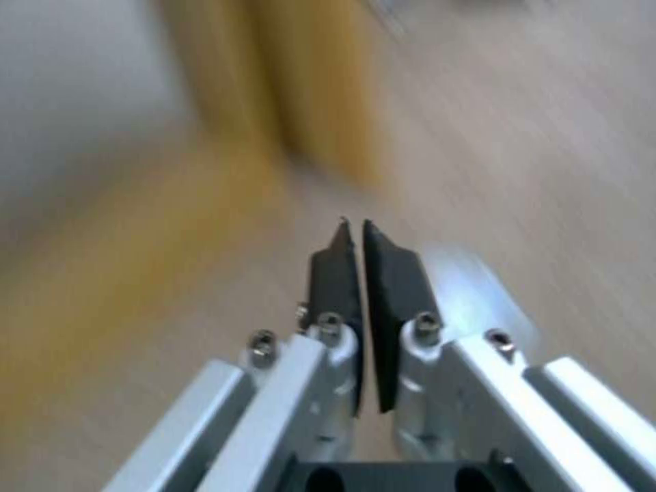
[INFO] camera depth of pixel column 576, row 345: 308 mm
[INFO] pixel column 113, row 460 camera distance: 368 mm
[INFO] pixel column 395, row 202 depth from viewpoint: 495 mm
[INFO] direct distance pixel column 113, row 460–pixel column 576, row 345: 485 mm
